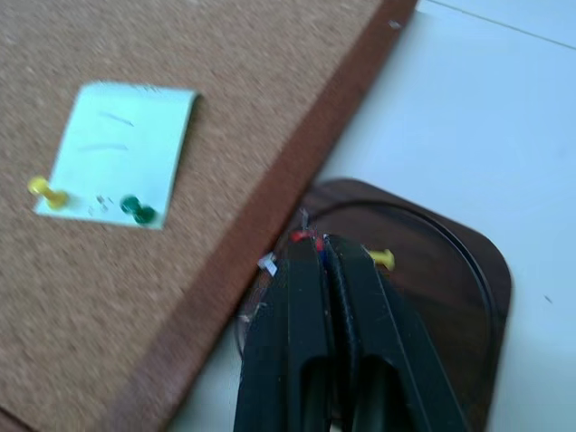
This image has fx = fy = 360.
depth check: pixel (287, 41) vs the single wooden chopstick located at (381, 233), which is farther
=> Not in view
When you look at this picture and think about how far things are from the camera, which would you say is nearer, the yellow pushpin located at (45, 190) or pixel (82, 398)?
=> pixel (82, 398)
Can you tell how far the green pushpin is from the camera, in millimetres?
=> 131
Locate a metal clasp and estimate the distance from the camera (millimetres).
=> No metal clasp in view
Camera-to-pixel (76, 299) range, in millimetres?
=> 122
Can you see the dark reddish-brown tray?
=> Yes
